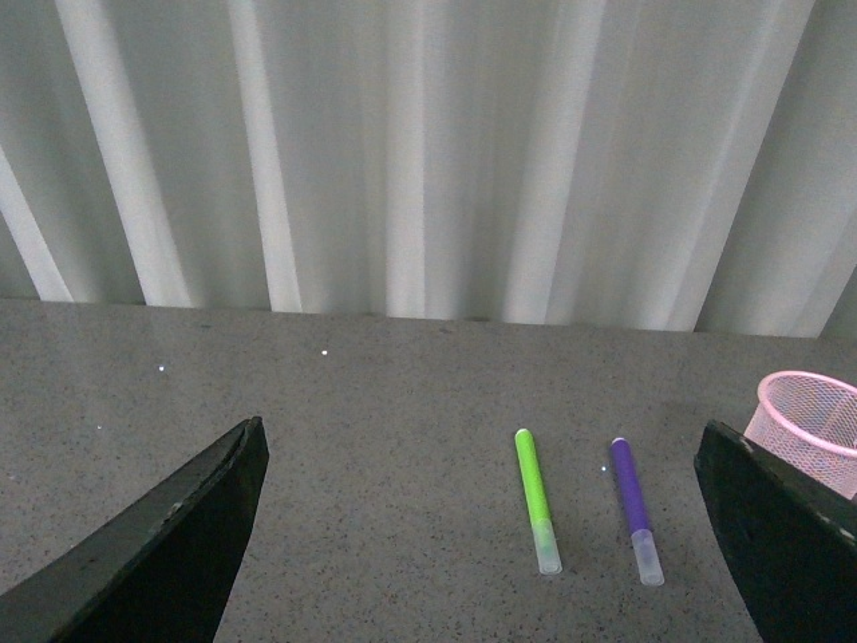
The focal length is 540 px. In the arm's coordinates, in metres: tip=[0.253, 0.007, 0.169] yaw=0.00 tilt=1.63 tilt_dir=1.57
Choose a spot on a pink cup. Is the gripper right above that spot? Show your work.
Pink cup: pixel (808, 405)
Going straight down, the gripper lands: below the image
Error right in the image: about 0.301 m
Error up in the image: about 0.270 m
Image right, in the arm's axes = (cos(yaw), sin(yaw)) = (cos(0.00), sin(0.00)) = (1.000, 0.000)
Image up, in the arm's axes = (-sin(yaw), cos(yaw)) = (0.000, 1.000)
Move = error right * image right + error up * image up = 0.301 * (1.000, 0.000) + 0.270 * (0.000, 1.000) = (0.301, 0.270) m
Goal = tip + move = (0.253, 0.007) + (0.301, 0.270) = (0.554, 0.277) m
Length of the move = sqrt(0.301^2 + 0.270^2) = 0.404 m
Lined up (within 0.02 m)? 0.404 >= 0.02, so no
